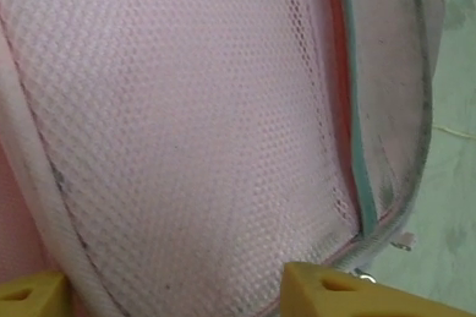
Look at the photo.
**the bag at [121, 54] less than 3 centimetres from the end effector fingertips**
No.

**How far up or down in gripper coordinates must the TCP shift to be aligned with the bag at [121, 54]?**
Up by 4.1 centimetres.

